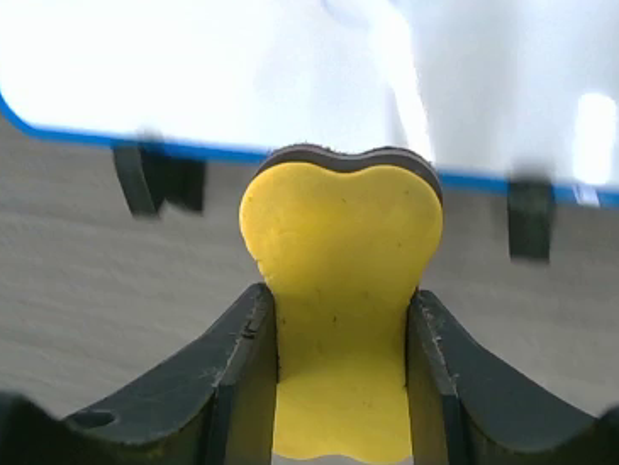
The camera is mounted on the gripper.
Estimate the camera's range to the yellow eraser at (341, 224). Relative to the camera, the yellow eraser at (341, 224) sits at a depth of 127 millimetres.
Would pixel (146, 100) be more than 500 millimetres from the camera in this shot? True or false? False.
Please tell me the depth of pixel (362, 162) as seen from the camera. The picture puts pixel (362, 162) at a depth of 126 millimetres.
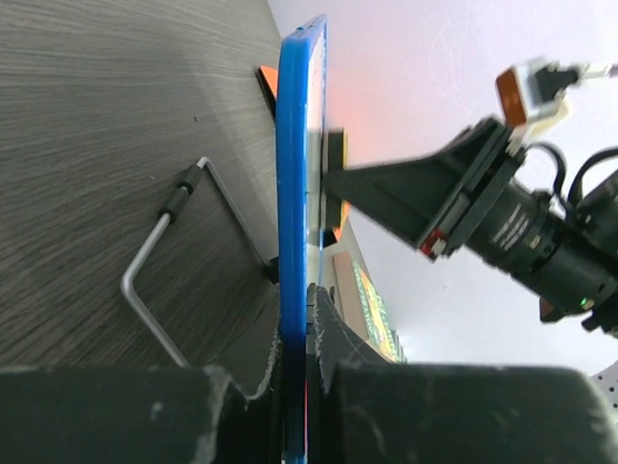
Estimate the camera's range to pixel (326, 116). Relative to the camera, pixel (326, 116) sits at a depth of 844 millimetres.
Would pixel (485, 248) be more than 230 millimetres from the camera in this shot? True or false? True.
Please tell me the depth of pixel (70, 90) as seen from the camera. The picture puts pixel (70, 90) at a depth of 203 millimetres.
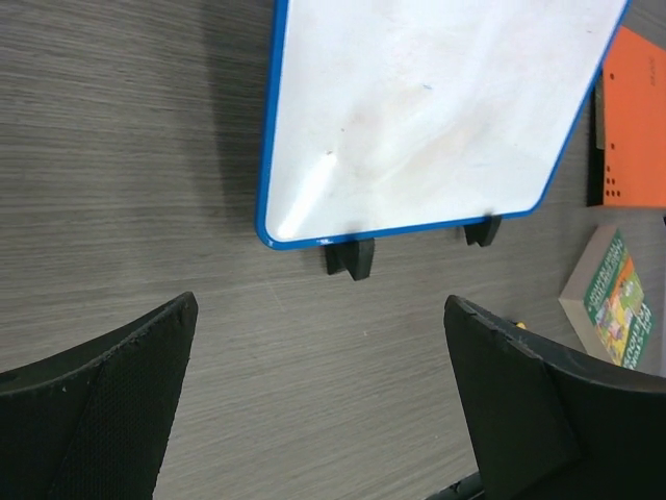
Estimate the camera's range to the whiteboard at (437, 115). Relative to the camera, the whiteboard at (437, 115) sits at a depth of 273 millimetres.
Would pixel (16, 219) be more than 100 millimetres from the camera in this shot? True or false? True.
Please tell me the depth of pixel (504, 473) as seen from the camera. The picture puts pixel (504, 473) at a depth of 105 millimetres.
